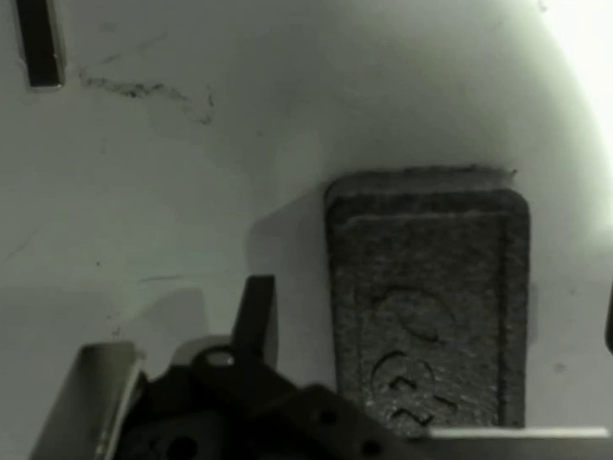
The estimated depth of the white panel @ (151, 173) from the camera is 19 centimeters.
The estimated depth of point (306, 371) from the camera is 20 centimeters.
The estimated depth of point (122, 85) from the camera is 18 centimeters.
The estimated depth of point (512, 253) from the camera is 14 centimeters.
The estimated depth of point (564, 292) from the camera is 18 centimeters.
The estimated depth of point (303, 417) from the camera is 9 centimeters.
